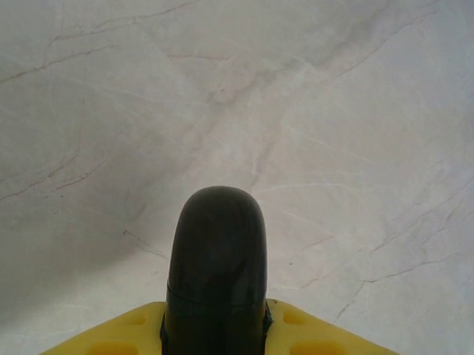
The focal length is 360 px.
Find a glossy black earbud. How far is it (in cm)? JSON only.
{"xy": [214, 308], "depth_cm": 6.4}
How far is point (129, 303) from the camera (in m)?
0.126
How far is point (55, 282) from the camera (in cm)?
11.4
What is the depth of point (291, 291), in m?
0.166
